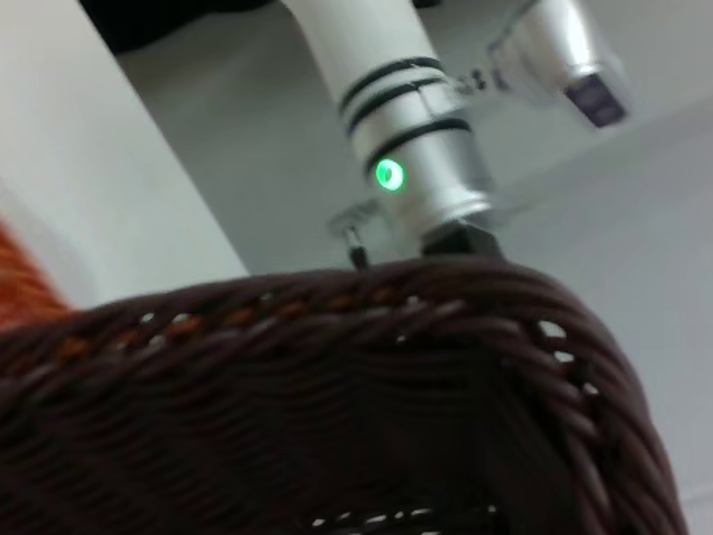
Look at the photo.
For my depth test, please say which of point (592, 225) and point (420, 141) is the farther object. point (592, 225)
please estimate depth for point (72, 237)
(Unit: mm) 662
how much behind point (333, 46) is point (301, 198)
(Unit: mm) 746
Distance of point (230, 19) from the lens in mm? 1131
From the camera, how far is point (587, 253) in mm? 1088
